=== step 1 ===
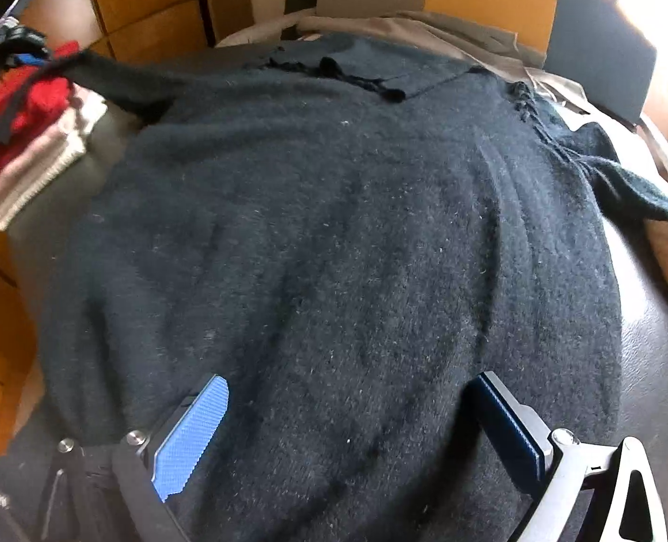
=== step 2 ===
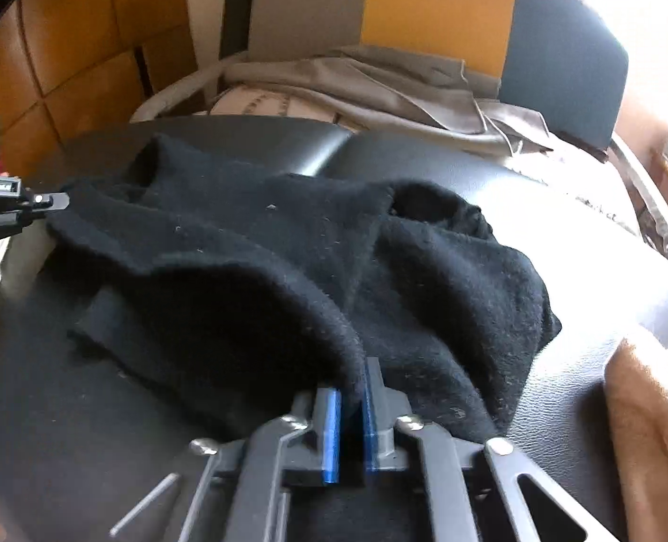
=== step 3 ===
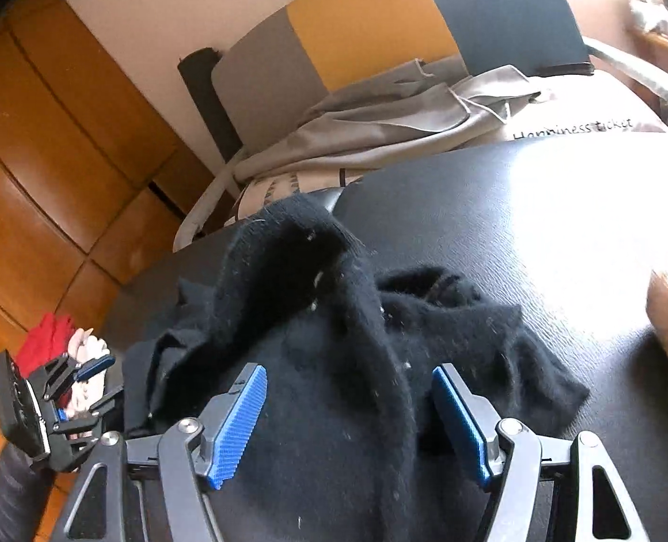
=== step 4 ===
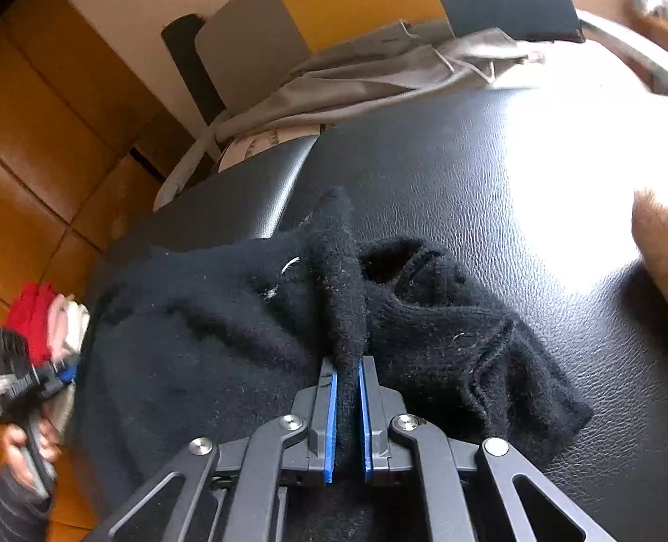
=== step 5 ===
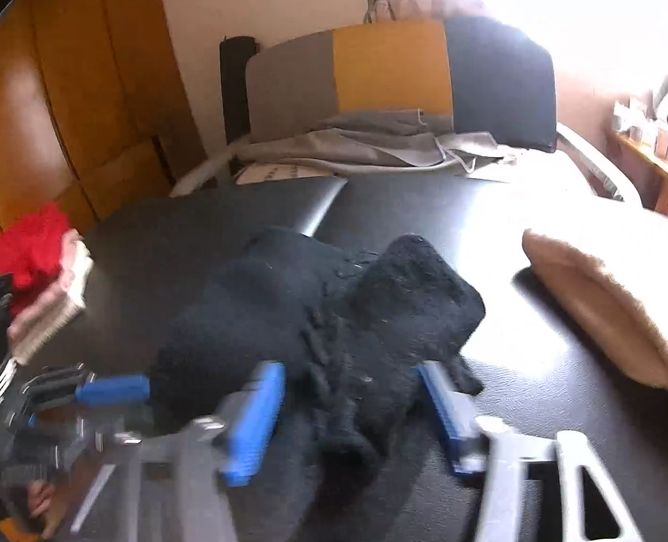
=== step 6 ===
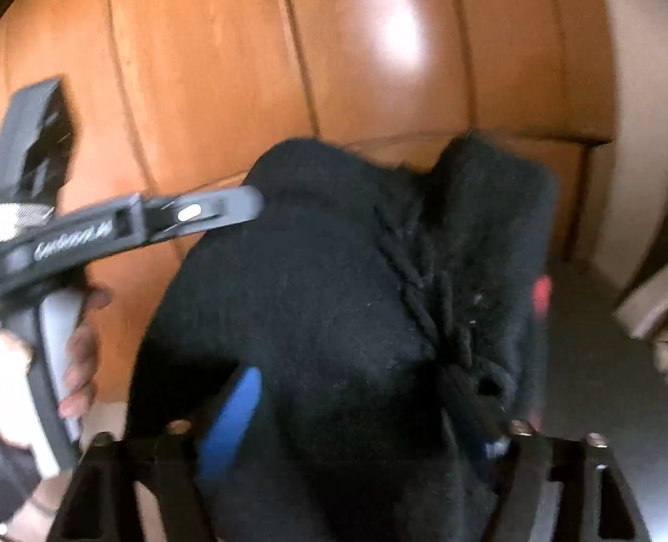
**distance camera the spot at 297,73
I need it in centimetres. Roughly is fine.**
46 centimetres, roughly.

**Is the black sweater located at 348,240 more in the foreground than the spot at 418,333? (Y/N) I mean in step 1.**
N

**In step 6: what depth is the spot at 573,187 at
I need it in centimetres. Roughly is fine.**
67 centimetres, roughly.

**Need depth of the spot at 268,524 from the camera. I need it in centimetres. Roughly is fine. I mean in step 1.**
The depth is 7 centimetres.

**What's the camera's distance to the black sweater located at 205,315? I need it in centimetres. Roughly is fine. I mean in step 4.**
It's 17 centimetres away.

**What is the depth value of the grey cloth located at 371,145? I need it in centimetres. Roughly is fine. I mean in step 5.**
About 77 centimetres.

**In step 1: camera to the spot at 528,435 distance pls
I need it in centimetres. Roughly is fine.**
Maybe 6 centimetres.

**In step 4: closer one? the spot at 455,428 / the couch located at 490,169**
The spot at 455,428 is closer to the camera.

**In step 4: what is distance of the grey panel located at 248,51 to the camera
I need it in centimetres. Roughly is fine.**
Roughly 68 centimetres from the viewpoint.

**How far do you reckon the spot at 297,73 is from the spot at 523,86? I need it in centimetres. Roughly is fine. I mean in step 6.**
approx 56 centimetres

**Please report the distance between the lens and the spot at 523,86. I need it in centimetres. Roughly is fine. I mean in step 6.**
I'd say 52 centimetres.

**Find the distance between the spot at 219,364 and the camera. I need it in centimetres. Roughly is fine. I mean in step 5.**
16 centimetres or so.

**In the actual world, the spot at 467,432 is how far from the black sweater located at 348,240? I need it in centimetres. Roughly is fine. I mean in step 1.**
About 10 centimetres.

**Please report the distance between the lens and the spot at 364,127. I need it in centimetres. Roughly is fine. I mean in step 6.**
Estimated at 54 centimetres.

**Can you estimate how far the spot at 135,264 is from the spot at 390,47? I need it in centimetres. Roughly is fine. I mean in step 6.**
72 centimetres

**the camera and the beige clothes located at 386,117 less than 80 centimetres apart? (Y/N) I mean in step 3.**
Y

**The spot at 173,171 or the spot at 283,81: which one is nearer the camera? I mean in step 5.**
It looks like the spot at 283,81 is nearer.

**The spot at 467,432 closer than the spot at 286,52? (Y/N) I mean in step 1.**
Y

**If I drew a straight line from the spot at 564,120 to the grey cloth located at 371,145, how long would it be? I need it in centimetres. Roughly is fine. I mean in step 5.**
approx 90 centimetres

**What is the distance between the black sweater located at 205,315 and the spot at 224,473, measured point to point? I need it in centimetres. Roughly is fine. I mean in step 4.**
About 13 centimetres.

